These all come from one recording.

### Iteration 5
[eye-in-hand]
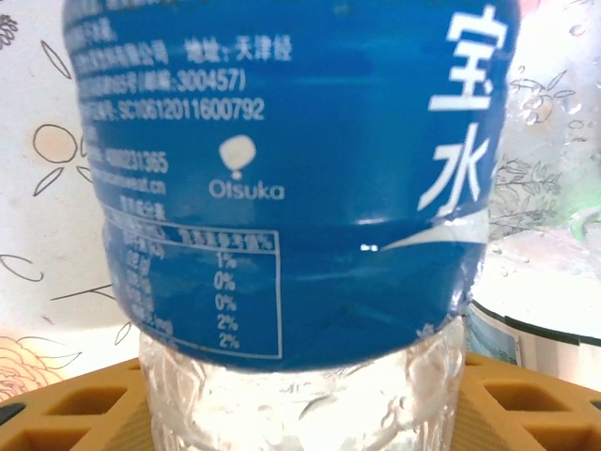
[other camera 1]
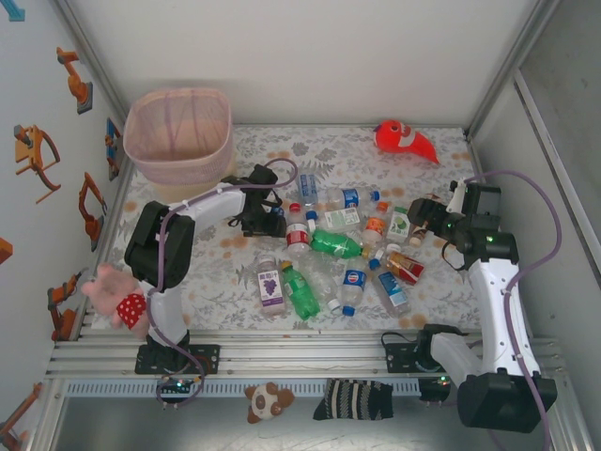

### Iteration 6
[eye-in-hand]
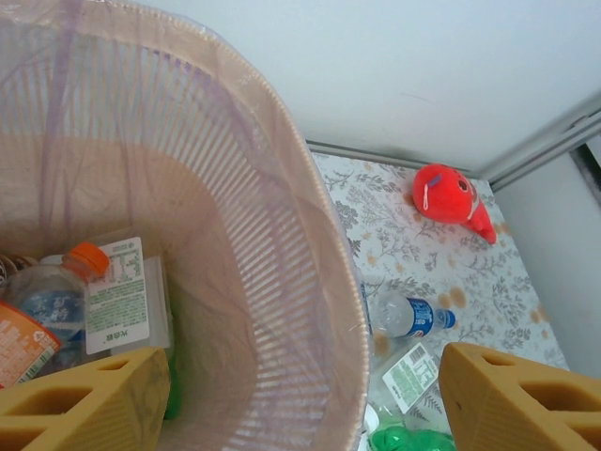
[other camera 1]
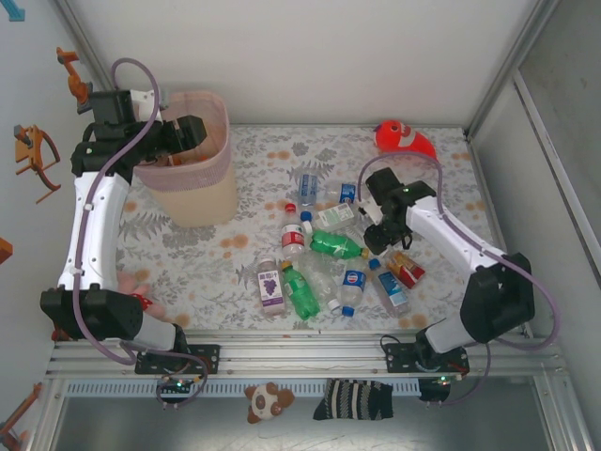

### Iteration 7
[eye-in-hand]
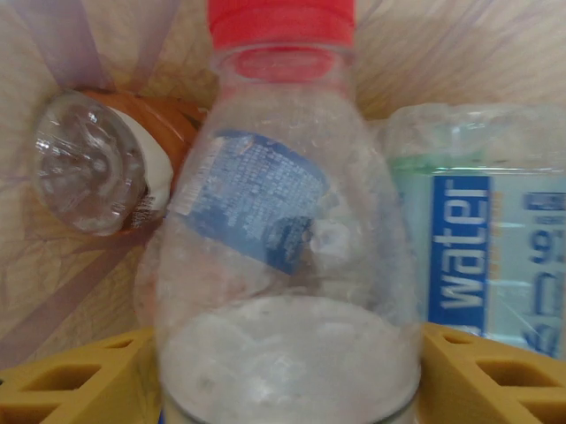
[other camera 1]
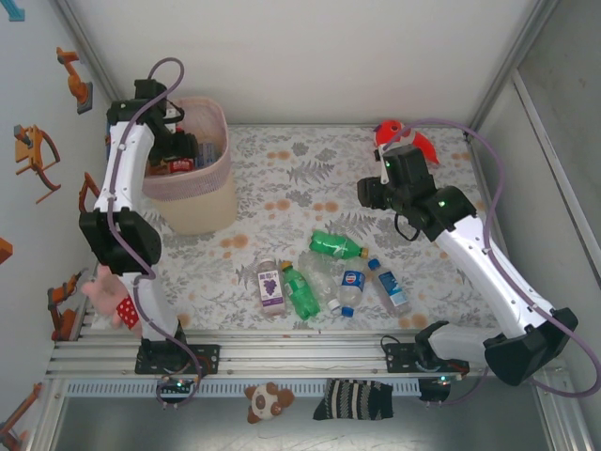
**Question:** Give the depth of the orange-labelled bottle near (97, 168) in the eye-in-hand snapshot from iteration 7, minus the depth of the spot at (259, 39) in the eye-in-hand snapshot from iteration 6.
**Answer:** -35.3 cm

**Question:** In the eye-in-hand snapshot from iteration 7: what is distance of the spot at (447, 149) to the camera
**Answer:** 10.3 cm

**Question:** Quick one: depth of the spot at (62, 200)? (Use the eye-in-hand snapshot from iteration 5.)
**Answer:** 9.1 cm

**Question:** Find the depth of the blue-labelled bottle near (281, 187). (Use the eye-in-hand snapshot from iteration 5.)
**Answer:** 4.9 cm

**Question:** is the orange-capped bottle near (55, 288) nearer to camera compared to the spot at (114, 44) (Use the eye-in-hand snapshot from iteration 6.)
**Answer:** No

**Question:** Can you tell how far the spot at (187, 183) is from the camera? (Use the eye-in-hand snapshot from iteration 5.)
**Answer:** 5.1 cm

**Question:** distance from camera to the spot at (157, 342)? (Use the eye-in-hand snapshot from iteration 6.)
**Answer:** 30.0 cm

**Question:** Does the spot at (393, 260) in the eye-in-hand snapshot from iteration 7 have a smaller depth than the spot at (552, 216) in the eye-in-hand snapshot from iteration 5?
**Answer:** Yes

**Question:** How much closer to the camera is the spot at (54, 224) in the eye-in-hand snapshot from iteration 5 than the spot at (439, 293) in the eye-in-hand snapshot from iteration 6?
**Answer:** 55.5 cm

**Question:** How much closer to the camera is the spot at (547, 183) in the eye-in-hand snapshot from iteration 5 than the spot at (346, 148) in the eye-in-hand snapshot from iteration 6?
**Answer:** 63.2 cm

